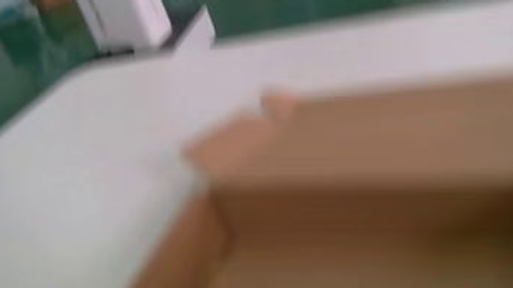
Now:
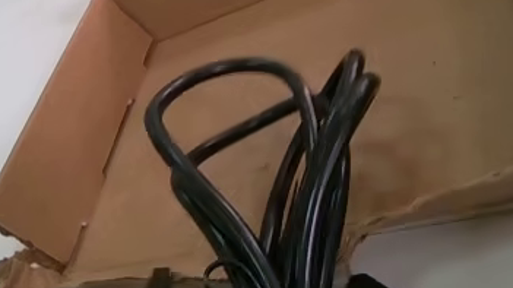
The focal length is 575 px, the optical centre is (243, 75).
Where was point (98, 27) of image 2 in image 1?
[191, 225]
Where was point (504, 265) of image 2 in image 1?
out of view
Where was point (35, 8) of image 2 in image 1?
[122, 143]
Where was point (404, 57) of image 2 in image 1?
out of view
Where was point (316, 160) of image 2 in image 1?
out of view
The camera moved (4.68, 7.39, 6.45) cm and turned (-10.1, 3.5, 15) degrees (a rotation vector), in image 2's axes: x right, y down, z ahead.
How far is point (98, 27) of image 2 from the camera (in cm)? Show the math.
In image 1: (191, 225)
Lens distortion: small
Corrected for the turn = (191, 225) rotated by (10.1, -3.5, -15) degrees = (185, 135)
Disparity in y = 135 - 27 = 108 px
Pixels from centre = 135 - 75 = 60 px
Depth = (focal length × move down - pixels from centre × move ahead) / disparity = (575 × 7.39 - 60 × 6.45) / 108 = (4249.25 - 387) / 108 = 3862.25 / 108 = 35.8 cm
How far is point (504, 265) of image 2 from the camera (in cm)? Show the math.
In image 1: out of view, so can't triangulate
Depth by eye ≈ 17.6 cm
